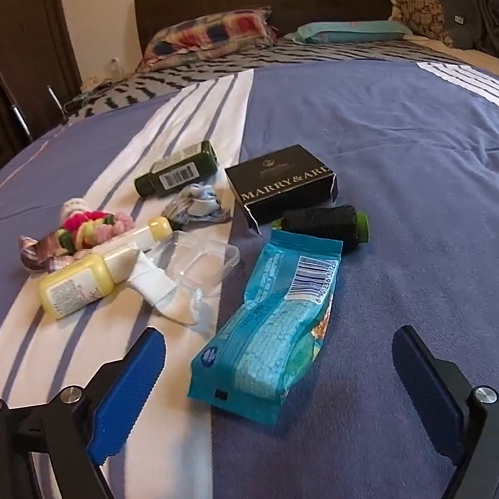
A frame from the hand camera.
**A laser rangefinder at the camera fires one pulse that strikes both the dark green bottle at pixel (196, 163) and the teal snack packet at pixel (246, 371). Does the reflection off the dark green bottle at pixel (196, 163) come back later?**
yes

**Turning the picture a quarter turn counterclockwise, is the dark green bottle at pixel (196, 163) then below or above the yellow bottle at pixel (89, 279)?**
above

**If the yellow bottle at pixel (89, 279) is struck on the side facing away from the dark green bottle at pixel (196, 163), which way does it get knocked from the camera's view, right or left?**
right

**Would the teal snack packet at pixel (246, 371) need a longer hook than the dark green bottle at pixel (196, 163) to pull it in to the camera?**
no

